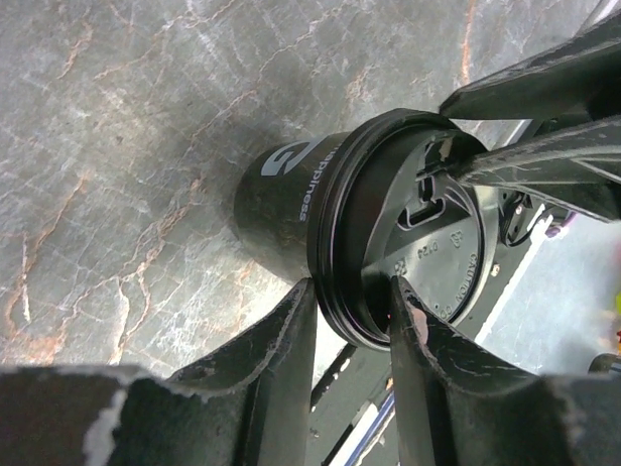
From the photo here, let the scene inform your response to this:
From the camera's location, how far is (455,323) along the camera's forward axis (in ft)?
0.56

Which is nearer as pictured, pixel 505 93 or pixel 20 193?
pixel 505 93

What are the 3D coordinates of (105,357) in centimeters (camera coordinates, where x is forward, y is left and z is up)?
(19.4, 8.7, -5.3)

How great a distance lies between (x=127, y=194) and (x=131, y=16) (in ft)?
0.23

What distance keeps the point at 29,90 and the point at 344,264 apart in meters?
0.13

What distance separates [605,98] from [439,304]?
0.338ft

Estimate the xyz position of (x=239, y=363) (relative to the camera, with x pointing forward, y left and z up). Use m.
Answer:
(0.080, 0.012, -0.023)

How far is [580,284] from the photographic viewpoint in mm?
503

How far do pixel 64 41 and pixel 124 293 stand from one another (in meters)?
0.10

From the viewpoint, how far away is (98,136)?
17.8 centimetres

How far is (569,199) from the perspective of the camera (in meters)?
0.16

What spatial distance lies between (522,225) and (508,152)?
271mm

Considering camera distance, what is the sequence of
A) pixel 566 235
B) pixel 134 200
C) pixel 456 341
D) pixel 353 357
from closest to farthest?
pixel 456 341 → pixel 134 200 → pixel 353 357 → pixel 566 235

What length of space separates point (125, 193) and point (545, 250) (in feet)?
1.32

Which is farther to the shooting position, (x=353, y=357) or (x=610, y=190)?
(x=353, y=357)

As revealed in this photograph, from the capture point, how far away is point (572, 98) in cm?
15.4

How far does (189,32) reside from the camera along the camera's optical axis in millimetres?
190

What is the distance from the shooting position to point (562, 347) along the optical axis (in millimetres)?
500

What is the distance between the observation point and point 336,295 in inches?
5.32

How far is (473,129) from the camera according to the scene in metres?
0.32

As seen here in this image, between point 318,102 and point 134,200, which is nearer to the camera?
point 134,200

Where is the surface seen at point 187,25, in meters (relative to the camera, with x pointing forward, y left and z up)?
(0.189, 0.052, 0.087)

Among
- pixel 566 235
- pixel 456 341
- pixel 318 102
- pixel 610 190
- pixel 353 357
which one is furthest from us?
pixel 566 235
